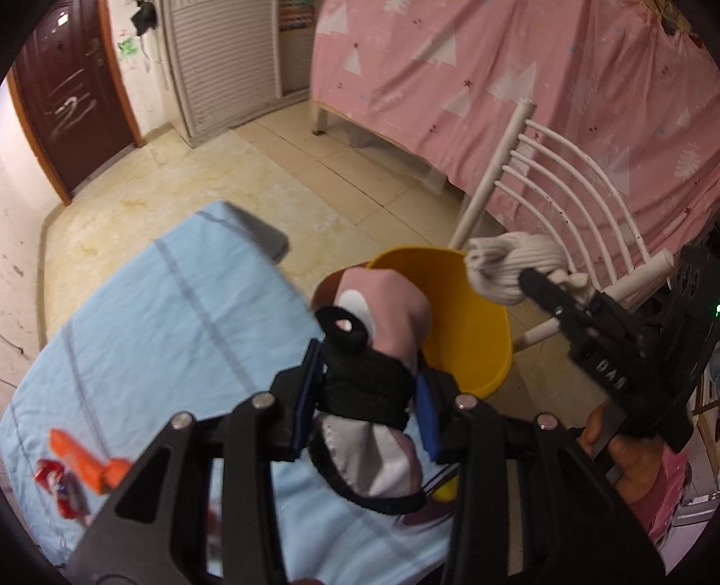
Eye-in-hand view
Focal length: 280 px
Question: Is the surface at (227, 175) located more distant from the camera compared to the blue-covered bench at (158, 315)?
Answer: yes

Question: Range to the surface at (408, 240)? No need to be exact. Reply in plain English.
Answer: Approximately 124 cm.

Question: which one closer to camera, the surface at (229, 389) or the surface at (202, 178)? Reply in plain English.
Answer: That would be the surface at (229, 389).

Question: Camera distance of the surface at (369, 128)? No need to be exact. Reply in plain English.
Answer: Roughly 127 cm from the viewpoint.

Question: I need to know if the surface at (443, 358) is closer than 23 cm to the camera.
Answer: no

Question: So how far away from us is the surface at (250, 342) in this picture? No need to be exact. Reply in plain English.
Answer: Estimated at 20 cm.

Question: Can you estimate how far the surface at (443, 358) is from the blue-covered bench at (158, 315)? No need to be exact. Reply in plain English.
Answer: roughly 49 cm

